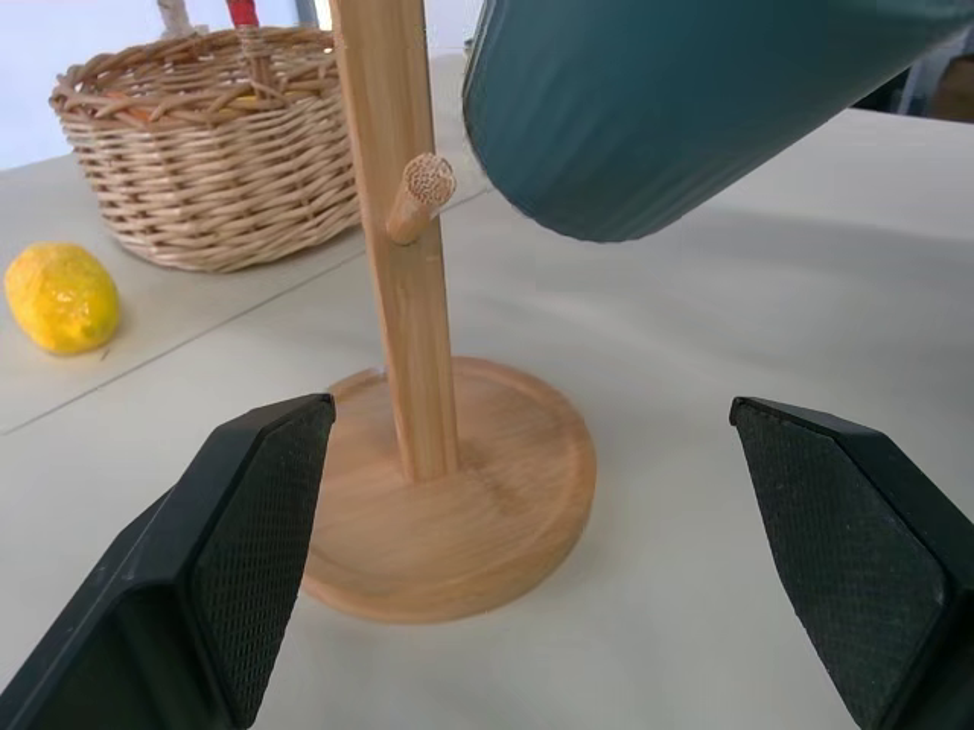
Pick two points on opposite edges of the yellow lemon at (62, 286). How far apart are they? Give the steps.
Real span ~ 6.0 cm
Edge pixels: (62, 242), (62, 355)
Span in the image = 355 - 242 = 113 px
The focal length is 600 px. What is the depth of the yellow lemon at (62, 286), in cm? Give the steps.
Distance from the camera = focal length * real span / span in the image = 600 * 6.0 / 113 = 31.9 cm
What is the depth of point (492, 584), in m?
0.191
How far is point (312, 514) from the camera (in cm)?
9.2
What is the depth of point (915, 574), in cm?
6.2
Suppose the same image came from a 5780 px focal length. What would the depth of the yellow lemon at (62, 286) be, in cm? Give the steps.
Distance from the camera = focal length * real span / span in the image = 5780 * 6.0 / 113 = 306.9 cm
